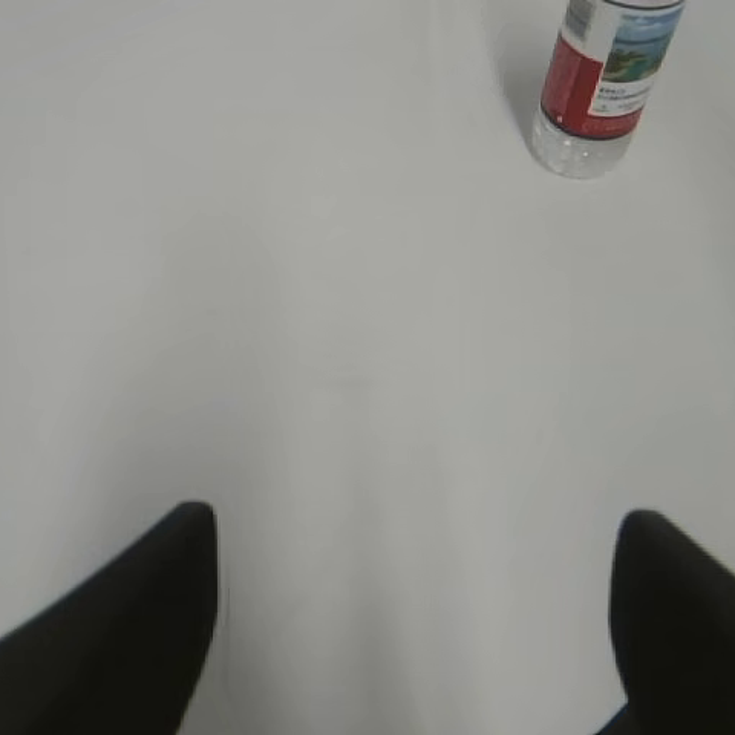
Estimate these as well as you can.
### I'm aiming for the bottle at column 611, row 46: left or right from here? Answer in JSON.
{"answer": "right"}

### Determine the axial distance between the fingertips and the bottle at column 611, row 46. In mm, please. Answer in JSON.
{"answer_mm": 336}

